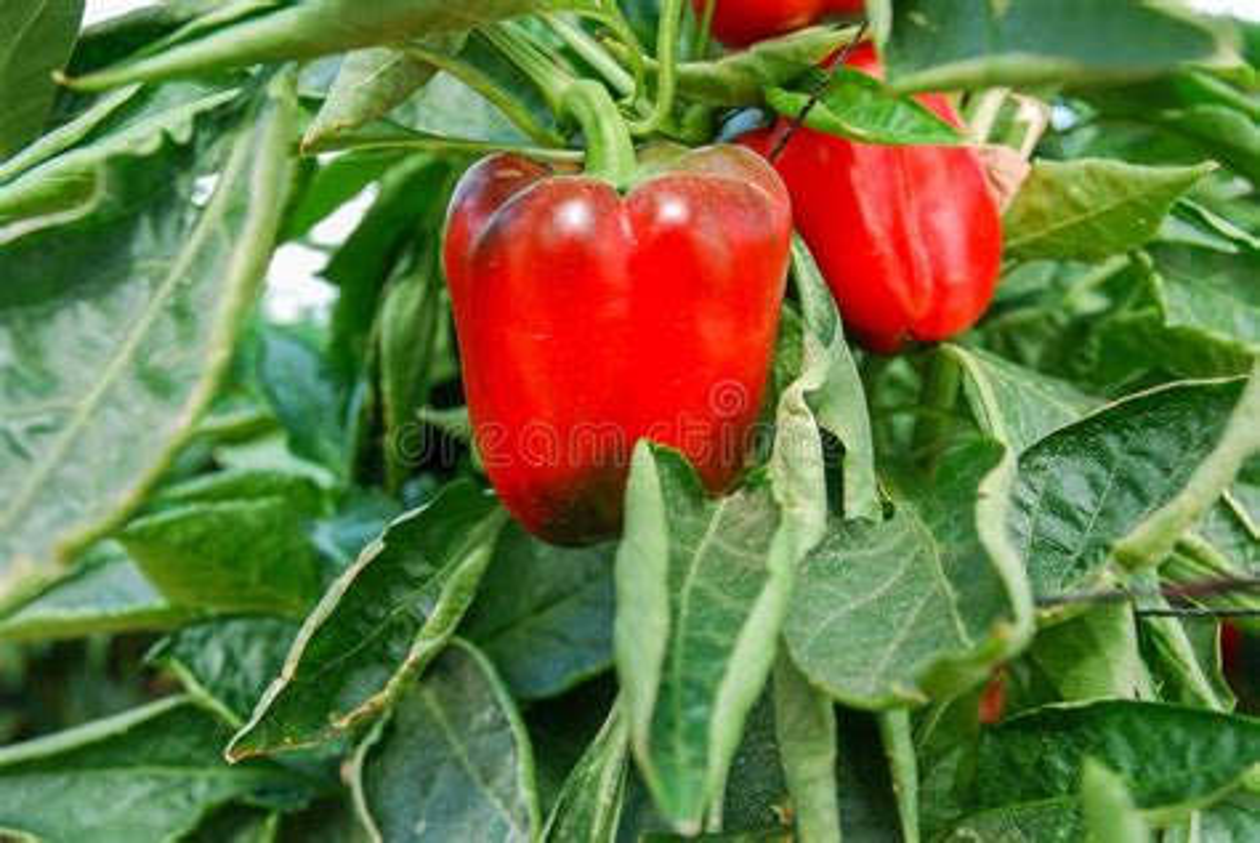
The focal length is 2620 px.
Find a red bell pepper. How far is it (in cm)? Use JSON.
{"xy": [615, 320], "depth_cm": 61.5}
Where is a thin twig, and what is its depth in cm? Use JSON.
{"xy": [817, 94], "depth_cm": 63.4}
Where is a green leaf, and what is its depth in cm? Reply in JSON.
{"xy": [695, 623], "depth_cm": 53.5}
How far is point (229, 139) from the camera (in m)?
0.564
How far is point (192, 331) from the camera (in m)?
0.543
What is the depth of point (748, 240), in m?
0.614
